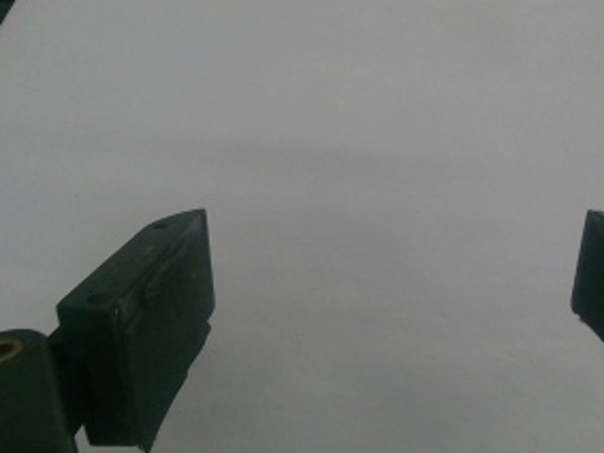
### Give me the range from the camera to the point at <340, 167>.
162 mm

### What distance is the point at <94, 60> from the camera at?
183 mm

### I need to know which of the point at <372, 99> and the point at <472, 22> is farther from the camera.
the point at <472, 22>

### The point at <278, 221>: less than 200 mm from camera? Write 1 for yes and 0 for no.
1

### Please determine whether the point at <532, 201> is closer to the camera than the point at <267, 441>. Write 1 for yes and 0 for no.
0

